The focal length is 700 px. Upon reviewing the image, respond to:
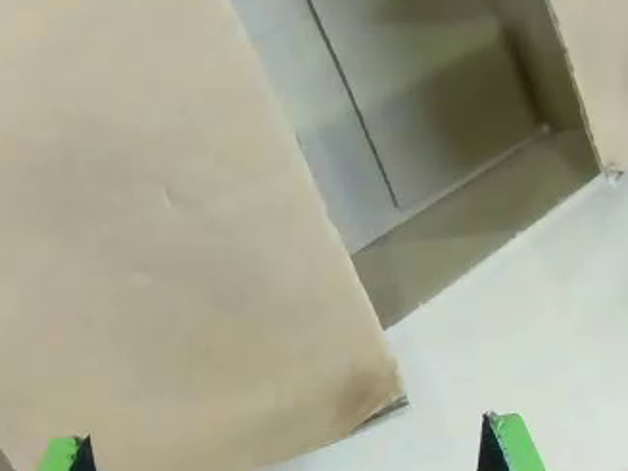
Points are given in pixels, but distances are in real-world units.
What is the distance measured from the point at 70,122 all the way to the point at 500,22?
316 millimetres

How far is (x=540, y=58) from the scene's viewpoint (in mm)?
403

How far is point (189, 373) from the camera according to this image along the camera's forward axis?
193 millimetres

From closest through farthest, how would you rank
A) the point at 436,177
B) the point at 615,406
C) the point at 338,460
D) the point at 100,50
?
the point at 100,50 → the point at 338,460 → the point at 615,406 → the point at 436,177

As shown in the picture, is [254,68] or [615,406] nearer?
[254,68]

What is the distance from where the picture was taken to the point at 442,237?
1.094 ft

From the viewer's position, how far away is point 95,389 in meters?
0.19

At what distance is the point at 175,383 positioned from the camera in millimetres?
193

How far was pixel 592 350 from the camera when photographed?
307mm

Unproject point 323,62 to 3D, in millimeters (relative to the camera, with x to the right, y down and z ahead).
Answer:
(6, -91, 360)

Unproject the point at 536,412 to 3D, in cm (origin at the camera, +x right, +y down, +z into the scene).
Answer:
(9.9, 7.7, 29.1)

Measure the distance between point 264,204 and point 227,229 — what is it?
1.2cm

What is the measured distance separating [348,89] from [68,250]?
21.7 centimetres

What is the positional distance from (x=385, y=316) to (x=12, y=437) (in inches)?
5.86

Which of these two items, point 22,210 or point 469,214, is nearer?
point 22,210

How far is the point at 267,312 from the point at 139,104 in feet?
0.22

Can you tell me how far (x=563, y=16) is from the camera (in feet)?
0.83

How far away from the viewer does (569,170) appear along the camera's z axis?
34.5 centimetres

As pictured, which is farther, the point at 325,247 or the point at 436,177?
the point at 436,177

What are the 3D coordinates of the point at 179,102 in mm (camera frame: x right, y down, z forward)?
(-35, -35, 179)

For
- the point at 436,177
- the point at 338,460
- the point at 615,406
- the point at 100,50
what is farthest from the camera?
the point at 436,177

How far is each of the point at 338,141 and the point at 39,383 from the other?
0.22 meters

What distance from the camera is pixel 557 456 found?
29.3cm
